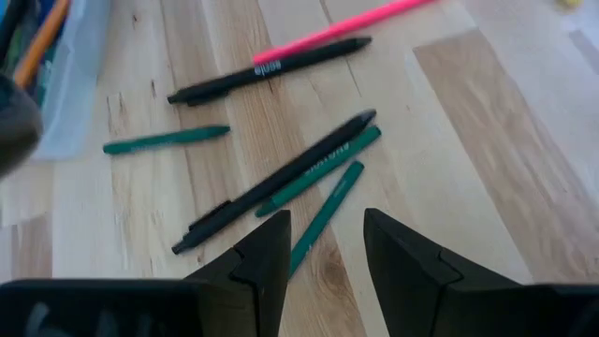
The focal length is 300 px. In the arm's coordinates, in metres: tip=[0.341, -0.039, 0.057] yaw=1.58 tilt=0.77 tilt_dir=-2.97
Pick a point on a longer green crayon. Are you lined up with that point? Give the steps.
Longer green crayon: at (352, 148)
Where the gripper would land if it went straight down: (338, 250)
Gap right in the picture ≈ 0.011 m
Gap up in the picture ≈ 0.058 m
Picture right, in the arm's axes = (cos(yaw), sin(yaw)) = (cos(1.58), sin(1.58)) = (-0.009, 1.000)
Picture up, in the arm's axes = (-sin(yaw), cos(yaw)) = (-1.000, -0.009)
Move = gap right * picture right + gap up * picture up = 0.011 * (-0.009, 1.000) + 0.058 * (-1.000, -0.009) = (-0.058, 0.010) m
Goal = tip + move = (0.341, -0.039) + (-0.058, 0.010) = (0.283, -0.029) m
Length of the move = sqrt((-0.058)^2 + 0.010^2) = 0.059 m
Lined up (within 0.02 m)? 0.059 >= 0.02, so no
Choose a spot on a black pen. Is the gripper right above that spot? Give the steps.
Black pen: at (212, 89)
Where the gripper would land if it went straight down: (338, 250)
Gap right in the picture ≈ -0.080 m
Gap up in the picture ≈ 0.108 m
Picture right, in the arm's axes = (cos(yaw), sin(yaw)) = (cos(1.58), sin(1.58)) = (-0.009, 1.000)
Picture up, in the arm's axes = (-sin(yaw), cos(yaw)) = (-1.000, -0.009)
Move = gap right * picture right + gap up * picture up = -0.080 * (-0.009, 1.000) + 0.108 * (-1.000, -0.009) = (-0.107, -0.081) m
Goal = tip + move = (0.341, -0.039) + (-0.107, -0.081) = (0.234, -0.120) m
Length of the move = sqrt((-0.107)^2 + (-0.081)^2) = 0.134 m
Lined up (within 0.02 m)? 0.134 >= 0.02, so no
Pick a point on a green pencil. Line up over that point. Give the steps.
Green pencil: at (194, 135)
Where the gripper would land if it went straight down: (338, 250)
Gap right in the picture ≈ -0.090 m
Gap up in the picture ≈ 0.075 m
Picture right, in the arm's axes = (cos(yaw), sin(yaw)) = (cos(1.58), sin(1.58)) = (-0.009, 1.000)
Picture up, in the arm's axes = (-sin(yaw), cos(yaw)) = (-1.000, -0.009)
Move = gap right * picture right + gap up * picture up = -0.090 * (-0.009, 1.000) + 0.075 * (-1.000, -0.009) = (-0.074, -0.091) m
Goal = tip + move = (0.341, -0.039) + (-0.074, -0.091) = (0.267, -0.130) m
Length of the move = sqrt((-0.074)^2 + (-0.091)^2) = 0.117 m
Lined up before the move (within 0.02 m)? 0.117 >= 0.02, so no
